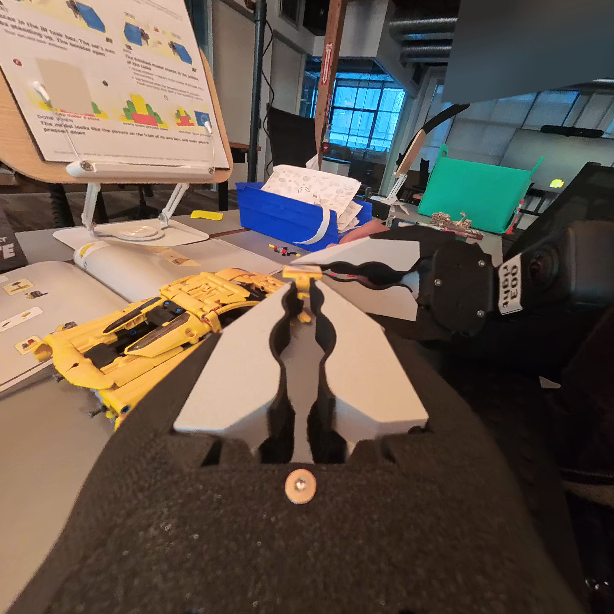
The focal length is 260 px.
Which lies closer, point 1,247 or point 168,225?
point 1,247

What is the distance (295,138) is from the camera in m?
1.427

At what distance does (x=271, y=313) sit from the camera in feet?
0.344

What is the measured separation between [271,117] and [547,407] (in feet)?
4.911

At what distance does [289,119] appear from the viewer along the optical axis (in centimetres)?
138.0

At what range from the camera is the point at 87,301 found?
11.21 inches

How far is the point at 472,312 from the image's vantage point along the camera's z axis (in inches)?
7.83

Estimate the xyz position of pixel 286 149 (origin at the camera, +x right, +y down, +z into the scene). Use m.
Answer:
(-0.108, -0.838, 1.371)

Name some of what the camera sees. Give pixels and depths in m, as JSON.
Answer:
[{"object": "grey tabletop", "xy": [40, 465], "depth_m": 0.166}, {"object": "open white instruction booklet", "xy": [139, 265], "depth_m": 0.339}]

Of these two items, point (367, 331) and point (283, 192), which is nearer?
point (367, 331)

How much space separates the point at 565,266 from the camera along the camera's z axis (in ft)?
0.424

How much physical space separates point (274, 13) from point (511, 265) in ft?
19.567

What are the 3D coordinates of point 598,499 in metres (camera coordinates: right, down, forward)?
(0.229, 0.151, 0.202)

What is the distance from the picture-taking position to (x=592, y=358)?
9.27 inches

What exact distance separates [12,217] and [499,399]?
3.297 meters

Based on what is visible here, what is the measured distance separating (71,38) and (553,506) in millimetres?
682

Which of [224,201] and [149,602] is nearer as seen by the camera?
[149,602]

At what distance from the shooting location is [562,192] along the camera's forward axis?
3.467 feet
